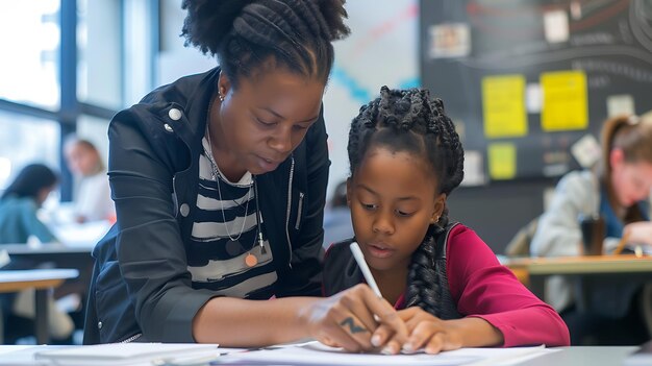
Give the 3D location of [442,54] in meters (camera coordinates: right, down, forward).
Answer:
(0.70, -0.77, 4.85)

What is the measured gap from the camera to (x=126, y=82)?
6.24 metres

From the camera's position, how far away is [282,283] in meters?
1.50

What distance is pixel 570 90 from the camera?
462cm

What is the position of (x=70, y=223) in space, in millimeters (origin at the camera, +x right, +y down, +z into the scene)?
(-1547, 246, 4871)

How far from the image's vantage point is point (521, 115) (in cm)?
466

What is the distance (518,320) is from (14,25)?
4.70 metres

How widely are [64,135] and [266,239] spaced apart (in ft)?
14.5

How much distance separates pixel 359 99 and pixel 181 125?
13.3 ft

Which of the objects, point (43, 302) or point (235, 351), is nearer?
point (235, 351)

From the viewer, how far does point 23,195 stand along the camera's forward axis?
4.18 metres

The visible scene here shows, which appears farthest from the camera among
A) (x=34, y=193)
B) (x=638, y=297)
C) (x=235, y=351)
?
(x=34, y=193)

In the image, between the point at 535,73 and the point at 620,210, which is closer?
the point at 620,210

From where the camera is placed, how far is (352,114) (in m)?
5.29

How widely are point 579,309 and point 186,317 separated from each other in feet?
6.89

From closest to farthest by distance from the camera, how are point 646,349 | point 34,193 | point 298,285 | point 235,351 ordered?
point 646,349 < point 235,351 < point 298,285 < point 34,193

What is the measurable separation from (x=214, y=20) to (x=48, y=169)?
10.6 feet

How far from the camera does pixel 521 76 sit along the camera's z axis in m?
4.69

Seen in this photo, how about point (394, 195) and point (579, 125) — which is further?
point (579, 125)

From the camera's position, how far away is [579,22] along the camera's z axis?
4.62 m

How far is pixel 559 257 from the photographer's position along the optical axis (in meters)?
2.85

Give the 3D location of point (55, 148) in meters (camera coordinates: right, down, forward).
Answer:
(-1.87, -0.24, 5.56)

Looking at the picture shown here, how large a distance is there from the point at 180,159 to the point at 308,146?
29cm
